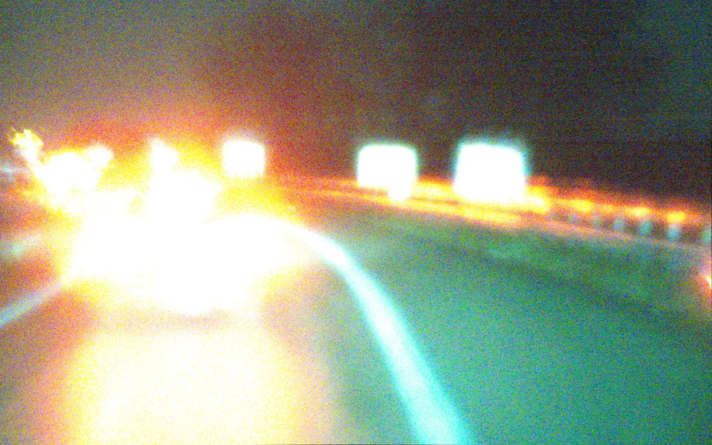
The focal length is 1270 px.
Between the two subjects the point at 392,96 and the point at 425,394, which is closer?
the point at 425,394

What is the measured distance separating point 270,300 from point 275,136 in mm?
43128

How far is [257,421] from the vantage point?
8129 mm

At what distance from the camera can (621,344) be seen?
11875mm

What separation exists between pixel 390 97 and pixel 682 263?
23319 mm

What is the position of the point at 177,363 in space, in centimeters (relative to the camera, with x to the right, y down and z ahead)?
(-147, 121, 1064)

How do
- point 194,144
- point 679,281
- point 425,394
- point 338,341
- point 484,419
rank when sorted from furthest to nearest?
point 194,144 > point 679,281 > point 338,341 > point 425,394 > point 484,419

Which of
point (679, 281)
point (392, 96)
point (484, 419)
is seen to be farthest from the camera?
point (392, 96)

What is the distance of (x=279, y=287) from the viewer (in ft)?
41.8

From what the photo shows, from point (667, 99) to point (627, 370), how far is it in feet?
97.4

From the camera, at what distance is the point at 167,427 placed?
26.2 ft

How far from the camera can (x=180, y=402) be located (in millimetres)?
8831

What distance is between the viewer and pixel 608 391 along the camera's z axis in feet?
31.1

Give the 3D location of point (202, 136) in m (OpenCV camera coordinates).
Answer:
(-7.41, -3.95, 62.21)

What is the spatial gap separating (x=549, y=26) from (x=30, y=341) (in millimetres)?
27764

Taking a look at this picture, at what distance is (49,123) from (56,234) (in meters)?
48.3

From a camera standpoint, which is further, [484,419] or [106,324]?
[106,324]

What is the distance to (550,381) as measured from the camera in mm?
9742

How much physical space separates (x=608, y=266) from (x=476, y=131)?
12.5 meters

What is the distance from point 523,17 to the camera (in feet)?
123

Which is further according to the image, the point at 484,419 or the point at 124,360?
the point at 124,360

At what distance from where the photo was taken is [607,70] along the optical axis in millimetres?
36818

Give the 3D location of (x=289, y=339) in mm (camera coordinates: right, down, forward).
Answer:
(-606, 1134, 11943)
